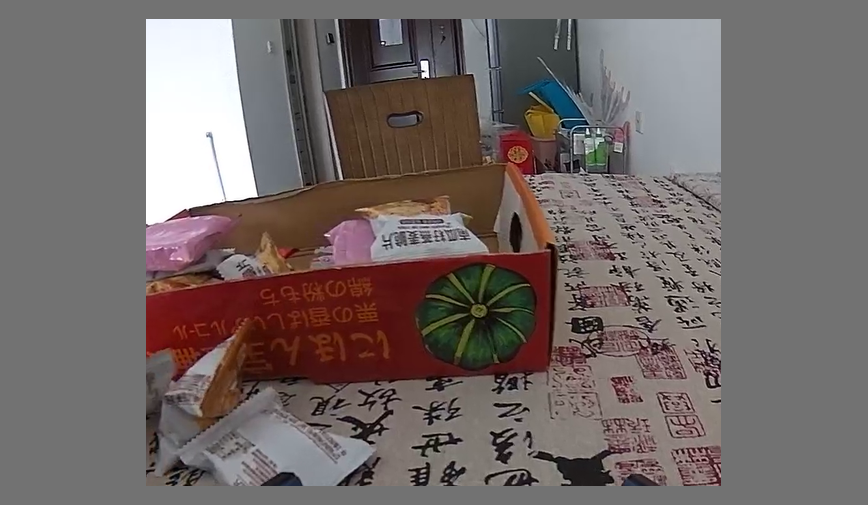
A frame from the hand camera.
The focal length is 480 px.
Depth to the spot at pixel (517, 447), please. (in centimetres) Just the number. 19.6
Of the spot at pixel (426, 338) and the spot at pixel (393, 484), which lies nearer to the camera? spot at pixel (393, 484)
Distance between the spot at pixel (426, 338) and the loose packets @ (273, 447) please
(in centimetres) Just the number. 9.4
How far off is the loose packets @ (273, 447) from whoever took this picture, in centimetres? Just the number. 18.7
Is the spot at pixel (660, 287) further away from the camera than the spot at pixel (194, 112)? no
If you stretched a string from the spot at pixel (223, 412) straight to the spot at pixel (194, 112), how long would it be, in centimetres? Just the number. 298.3
